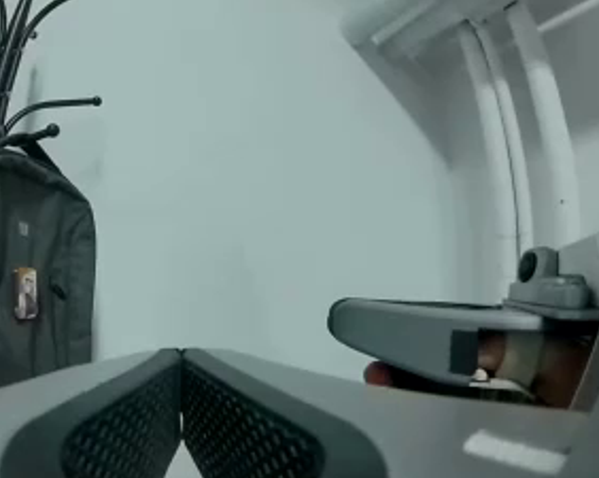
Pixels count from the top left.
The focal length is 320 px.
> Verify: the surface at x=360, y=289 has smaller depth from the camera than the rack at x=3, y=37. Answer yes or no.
No
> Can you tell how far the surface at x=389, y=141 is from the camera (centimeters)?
About 124.1 centimeters from the camera.
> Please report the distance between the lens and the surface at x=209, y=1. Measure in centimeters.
It's about 83.5 centimeters away.
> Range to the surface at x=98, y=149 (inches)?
It's 24.9 inches away.
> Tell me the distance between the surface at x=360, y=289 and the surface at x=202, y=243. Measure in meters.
Best guess: 0.551 meters.
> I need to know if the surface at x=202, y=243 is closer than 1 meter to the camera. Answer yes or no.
Yes
